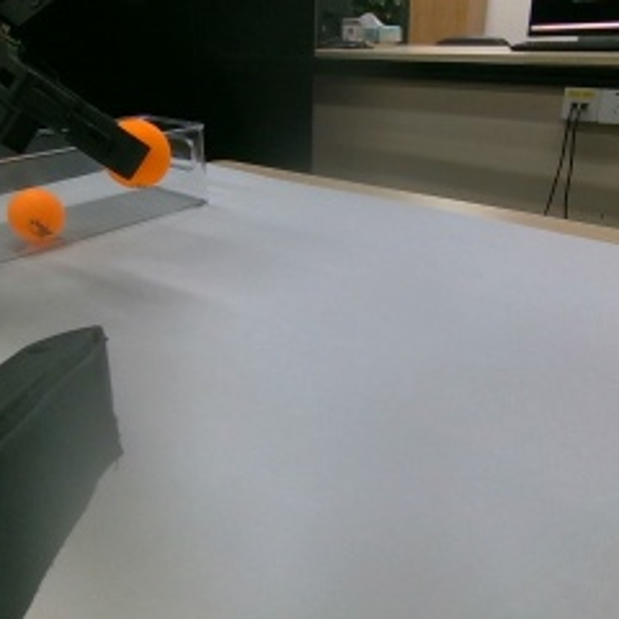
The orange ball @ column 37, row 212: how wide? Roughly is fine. Roughly 4 centimetres.
